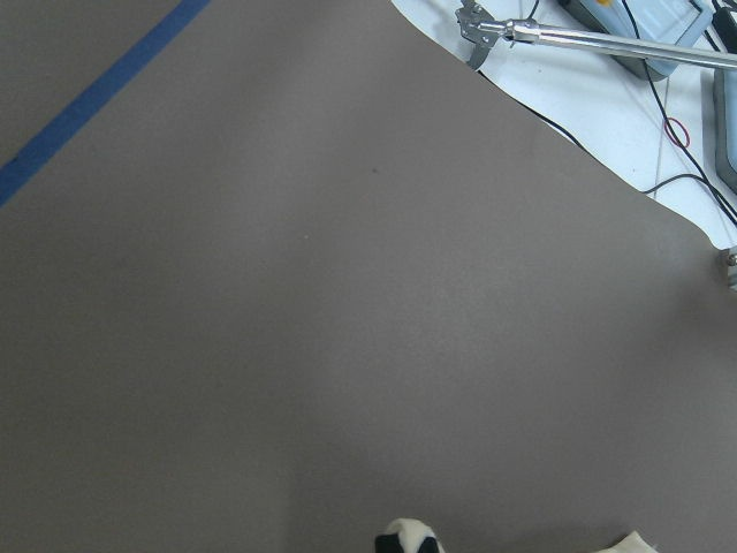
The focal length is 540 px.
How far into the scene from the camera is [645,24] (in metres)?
0.642

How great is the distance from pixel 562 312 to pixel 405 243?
99mm

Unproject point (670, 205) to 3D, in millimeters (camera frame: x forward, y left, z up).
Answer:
(575, -324, 80)

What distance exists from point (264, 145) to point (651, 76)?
1.869ft

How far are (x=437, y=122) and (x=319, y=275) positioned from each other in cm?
12.8

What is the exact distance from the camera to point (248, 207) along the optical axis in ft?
0.779

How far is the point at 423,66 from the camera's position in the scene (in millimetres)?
322

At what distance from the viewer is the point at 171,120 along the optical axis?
0.237 m

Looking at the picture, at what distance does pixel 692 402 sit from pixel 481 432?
0.153m

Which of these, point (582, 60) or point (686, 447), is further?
point (582, 60)

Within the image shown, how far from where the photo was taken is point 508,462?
0.806ft

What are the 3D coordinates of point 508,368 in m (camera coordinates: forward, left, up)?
(0.266, -0.069, -0.044)

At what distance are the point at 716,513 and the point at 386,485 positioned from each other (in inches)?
7.88

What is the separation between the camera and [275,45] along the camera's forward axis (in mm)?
279

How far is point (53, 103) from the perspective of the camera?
217 millimetres

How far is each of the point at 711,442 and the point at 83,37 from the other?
1.268 ft

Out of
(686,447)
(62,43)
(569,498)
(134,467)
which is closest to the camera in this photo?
(134,467)

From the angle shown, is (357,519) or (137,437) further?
(357,519)

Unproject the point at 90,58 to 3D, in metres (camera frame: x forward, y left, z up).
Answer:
(0.232, 0.121, 0.096)

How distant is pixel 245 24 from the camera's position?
0.276m

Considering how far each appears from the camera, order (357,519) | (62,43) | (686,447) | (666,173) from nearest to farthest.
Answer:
(357,519) < (62,43) < (686,447) < (666,173)

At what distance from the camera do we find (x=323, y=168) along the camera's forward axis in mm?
263
